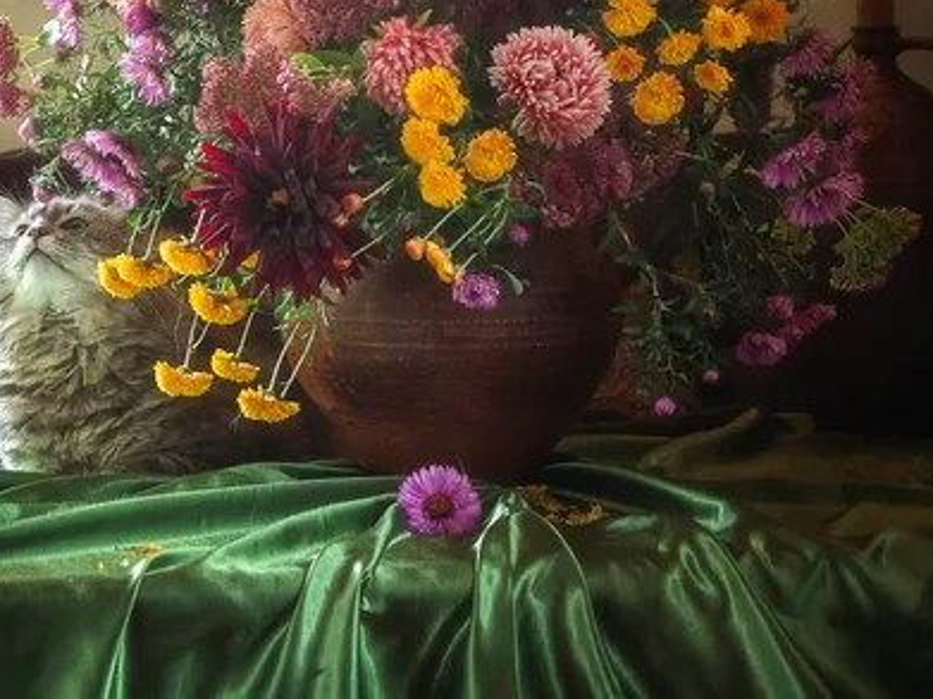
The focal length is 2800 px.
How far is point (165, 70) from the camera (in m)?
2.18
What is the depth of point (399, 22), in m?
2.02
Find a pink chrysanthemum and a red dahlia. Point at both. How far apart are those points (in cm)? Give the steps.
Pink chrysanthemum: pixel (552, 84), depth ~ 199.9 cm
Red dahlia: pixel (282, 201), depth ~ 197.1 cm
Gap across the image ~ 20.9 cm
Depth gap = 199.9 - 197.1 = 2.8 cm
Distance = sqrt(gap across the image**2 + depth gap**2) = sqrt(20.9**2 + 2.8**2) = 21.1 cm
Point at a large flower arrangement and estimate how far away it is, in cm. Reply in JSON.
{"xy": [449, 34], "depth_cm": 202.3}
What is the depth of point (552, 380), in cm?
213.2
